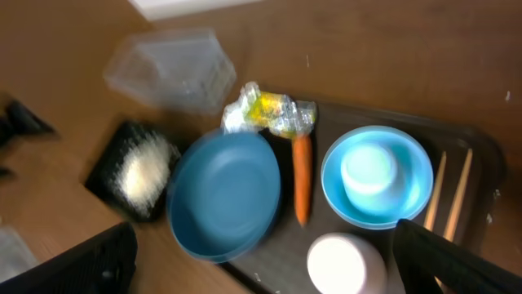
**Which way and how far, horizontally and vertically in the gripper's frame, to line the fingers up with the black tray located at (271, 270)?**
right 1.6 cm, down 23.3 cm

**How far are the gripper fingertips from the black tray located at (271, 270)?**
29.8 cm

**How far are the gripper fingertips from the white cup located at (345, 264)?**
18.8 cm

